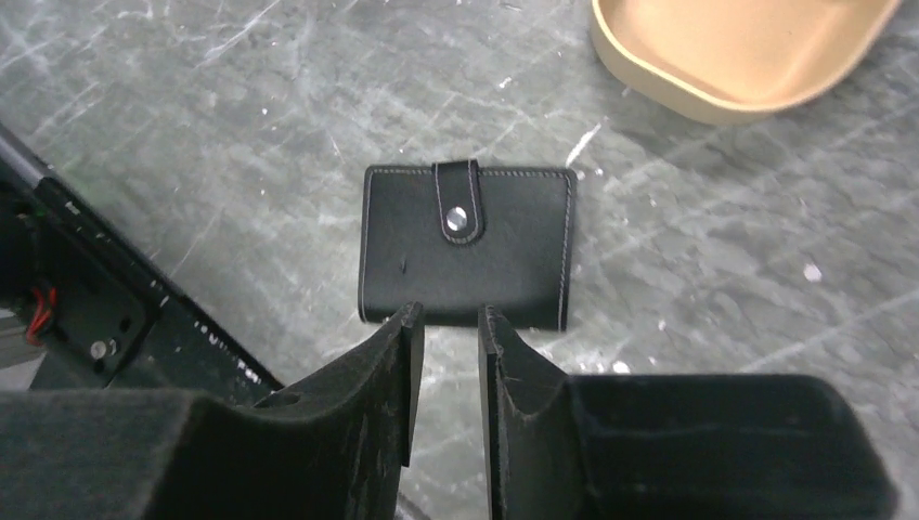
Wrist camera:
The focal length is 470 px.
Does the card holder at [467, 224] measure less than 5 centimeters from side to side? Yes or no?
No.
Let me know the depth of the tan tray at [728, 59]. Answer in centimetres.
Approximately 20.6 centimeters.
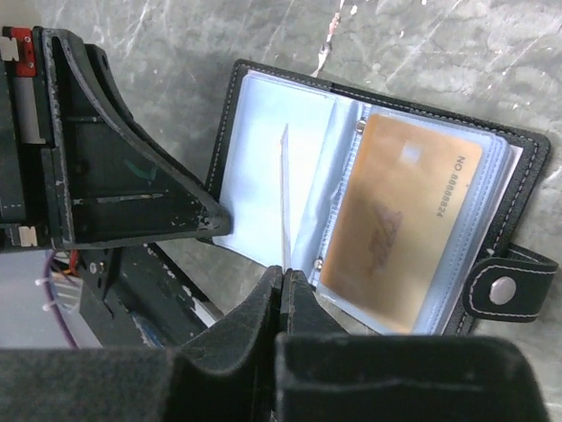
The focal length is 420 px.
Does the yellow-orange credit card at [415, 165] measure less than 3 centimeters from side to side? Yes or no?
No.
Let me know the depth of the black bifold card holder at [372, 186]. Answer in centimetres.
Approximately 18.3 centimeters.
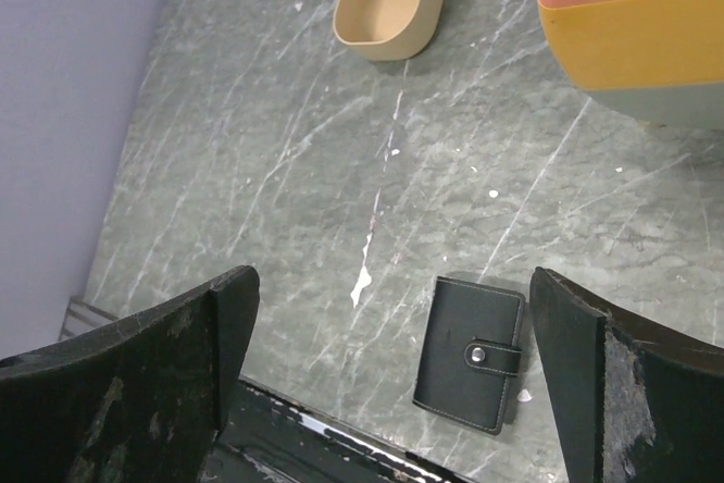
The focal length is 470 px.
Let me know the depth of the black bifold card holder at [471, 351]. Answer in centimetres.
Approximately 35.7 centimeters.
